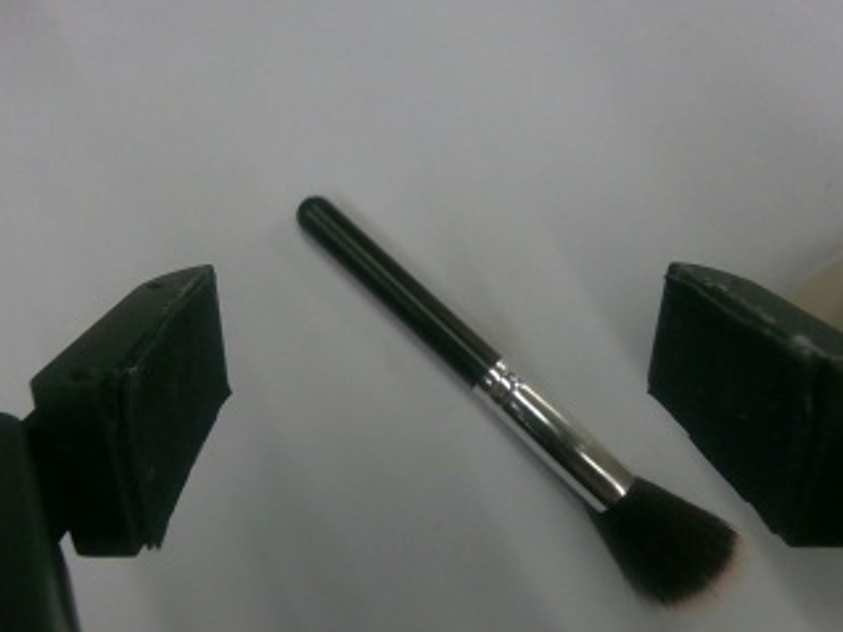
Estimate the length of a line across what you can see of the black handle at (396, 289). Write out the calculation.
Physical size ≈ 7.3 cm
Edge pixels: (302, 205), (484, 369)
Apparent size = √((484 - 302)² + (369 - 205)²) = 245 px
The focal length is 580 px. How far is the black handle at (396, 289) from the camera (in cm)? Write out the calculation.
Depth = focal length · physical size / apparent size = 580 · 7.3 / 245 = 17.3 cm
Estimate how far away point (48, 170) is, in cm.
19.5
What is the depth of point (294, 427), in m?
0.168
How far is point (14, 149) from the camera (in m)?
0.198
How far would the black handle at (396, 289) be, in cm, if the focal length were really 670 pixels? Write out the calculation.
Depth = focal length · physical size / apparent size = 670 · 7.3 / 245 = 20.0 cm
